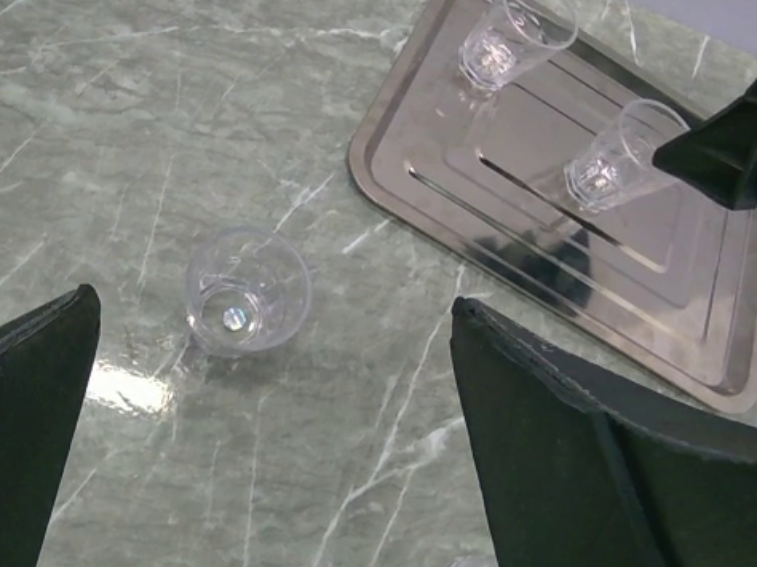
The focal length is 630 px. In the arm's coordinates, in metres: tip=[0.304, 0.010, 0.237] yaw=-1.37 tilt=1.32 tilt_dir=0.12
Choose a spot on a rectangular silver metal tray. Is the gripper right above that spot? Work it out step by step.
Rectangular silver metal tray: pixel (663, 277)
Going straight down, the gripper lands at: (175, 424)
Error right in the image ≈ 0.359 m
Error up in the image ≈ 0.123 m
Image right, in the arm's axes = (cos(yaw), sin(yaw)) = (cos(-1.37), sin(-1.37)) = (0.199, -0.980)
Image up, in the arm's axes = (-sin(yaw), cos(yaw)) = (0.980, 0.199)
Move = error right × image right + error up × image up = 0.359 × (0.199, -0.980) + 0.123 × (0.980, 0.199) = (0.192, -0.327) m
New position = tip + move = (0.304, 0.010) + (0.192, -0.327) = (0.496, -0.317) m
Length of the move = √(0.192² + (-0.327)²) = 0.379 m
Lined up (within 0.02 m)? 0.379 ≥ 0.02, so no
